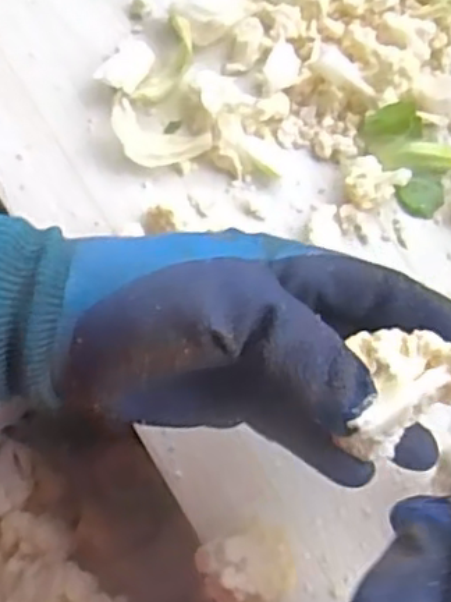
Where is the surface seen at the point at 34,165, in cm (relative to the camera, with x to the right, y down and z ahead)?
(-10.9, -7.7, 50.2)

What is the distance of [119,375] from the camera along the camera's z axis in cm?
32.2

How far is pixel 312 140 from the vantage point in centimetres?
49.3

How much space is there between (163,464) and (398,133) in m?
0.224

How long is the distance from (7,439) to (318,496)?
0.249 m

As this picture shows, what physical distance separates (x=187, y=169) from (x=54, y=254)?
18.3 cm

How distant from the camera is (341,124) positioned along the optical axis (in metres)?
0.492

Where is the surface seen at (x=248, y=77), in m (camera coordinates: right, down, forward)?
(0.014, -0.131, 0.508)

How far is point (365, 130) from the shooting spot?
48.6 cm

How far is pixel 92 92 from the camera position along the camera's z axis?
0.516m

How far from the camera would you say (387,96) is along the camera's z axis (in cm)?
48.3

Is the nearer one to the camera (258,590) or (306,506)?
(258,590)

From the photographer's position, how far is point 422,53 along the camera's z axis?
19.66 inches

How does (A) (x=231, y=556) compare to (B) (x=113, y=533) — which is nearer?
(A) (x=231, y=556)

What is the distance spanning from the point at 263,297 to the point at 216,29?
25.8cm

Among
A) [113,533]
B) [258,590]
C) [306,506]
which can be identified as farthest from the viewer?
[113,533]

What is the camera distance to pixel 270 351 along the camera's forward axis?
30.9cm

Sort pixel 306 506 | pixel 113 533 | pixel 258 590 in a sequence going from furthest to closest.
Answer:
pixel 113 533 > pixel 306 506 > pixel 258 590

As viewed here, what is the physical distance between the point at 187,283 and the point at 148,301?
0.015 m

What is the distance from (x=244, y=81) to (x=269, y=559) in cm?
27.9

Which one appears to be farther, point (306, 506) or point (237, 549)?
point (306, 506)

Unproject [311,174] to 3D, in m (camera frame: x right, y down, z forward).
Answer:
(0.049, -0.072, 0.488)

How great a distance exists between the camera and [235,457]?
432 mm
